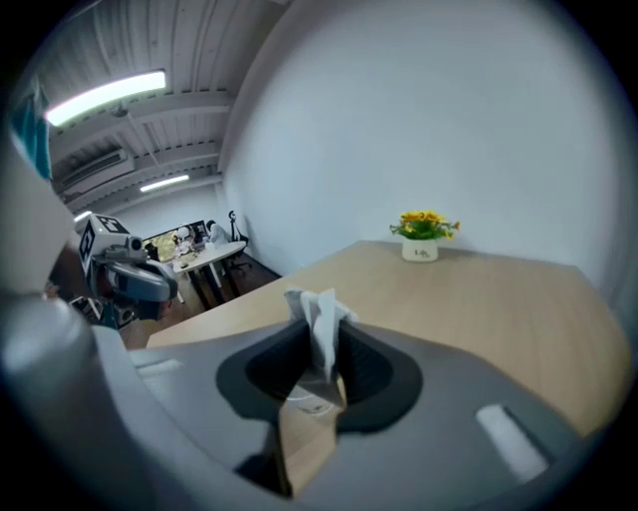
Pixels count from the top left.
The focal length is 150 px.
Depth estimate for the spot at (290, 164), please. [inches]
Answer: ~40.9in
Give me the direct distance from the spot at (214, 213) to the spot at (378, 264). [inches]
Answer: ~206.3in
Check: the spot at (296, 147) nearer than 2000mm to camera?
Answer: yes
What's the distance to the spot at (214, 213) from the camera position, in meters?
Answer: ~4.143m
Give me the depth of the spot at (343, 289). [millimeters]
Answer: ~395mm
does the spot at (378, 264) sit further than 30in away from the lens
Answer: no
